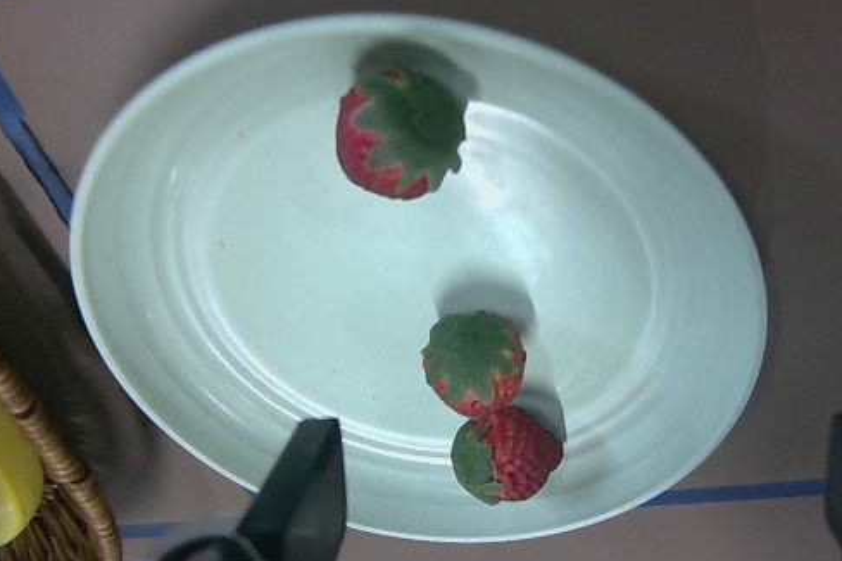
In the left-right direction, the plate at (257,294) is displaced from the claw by 10 centimeters left.
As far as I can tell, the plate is 25 centimeters from the camera.
